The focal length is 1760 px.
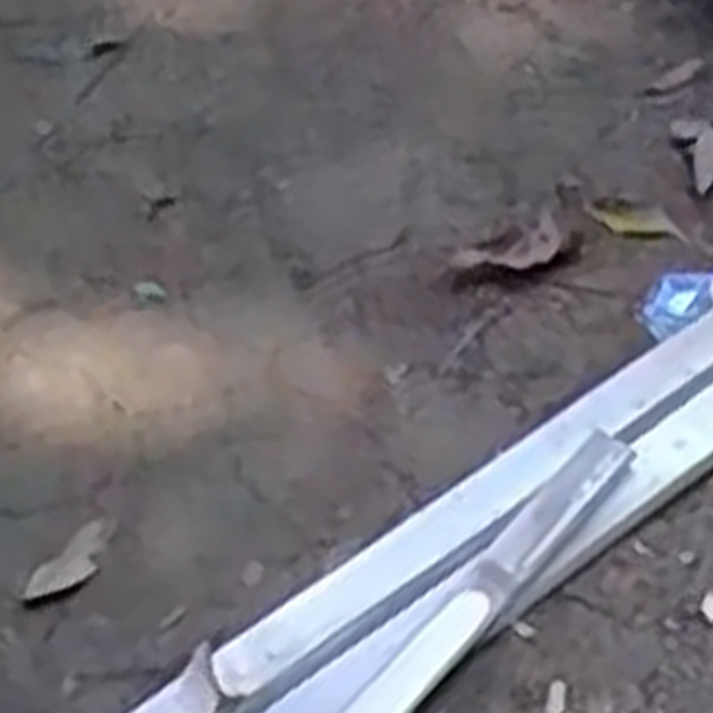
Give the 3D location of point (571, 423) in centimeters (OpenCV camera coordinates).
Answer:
(13.0, 4.1, 105.8)

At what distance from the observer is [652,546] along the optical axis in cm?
98.3

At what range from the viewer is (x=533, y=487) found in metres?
1.006

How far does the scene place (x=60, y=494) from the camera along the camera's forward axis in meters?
1.088

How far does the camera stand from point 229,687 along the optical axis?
3.012ft

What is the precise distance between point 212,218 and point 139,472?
280mm

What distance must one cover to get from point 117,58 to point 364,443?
0.561m

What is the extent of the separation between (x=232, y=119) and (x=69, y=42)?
0.208 metres

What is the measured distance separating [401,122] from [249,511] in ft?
1.441

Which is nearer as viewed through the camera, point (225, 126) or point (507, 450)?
point (507, 450)

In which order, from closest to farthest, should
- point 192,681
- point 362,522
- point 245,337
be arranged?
point 192,681, point 362,522, point 245,337

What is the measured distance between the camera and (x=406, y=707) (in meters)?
0.910

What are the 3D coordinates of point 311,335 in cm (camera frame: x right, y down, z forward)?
(-3.0, -1.4, 118.5)

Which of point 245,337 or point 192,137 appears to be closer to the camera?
point 245,337

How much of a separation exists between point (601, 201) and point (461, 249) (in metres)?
0.109

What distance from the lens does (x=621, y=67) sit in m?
1.397

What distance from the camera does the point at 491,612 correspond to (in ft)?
3.093

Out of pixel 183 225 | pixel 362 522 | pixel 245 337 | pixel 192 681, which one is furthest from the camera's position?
pixel 183 225

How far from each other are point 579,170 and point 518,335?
18.1 centimetres

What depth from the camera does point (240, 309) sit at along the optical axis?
1.222 meters

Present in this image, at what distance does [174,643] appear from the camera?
0.968m

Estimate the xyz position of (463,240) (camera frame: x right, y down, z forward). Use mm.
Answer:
(75, -81, 1229)

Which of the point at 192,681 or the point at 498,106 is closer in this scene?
the point at 192,681
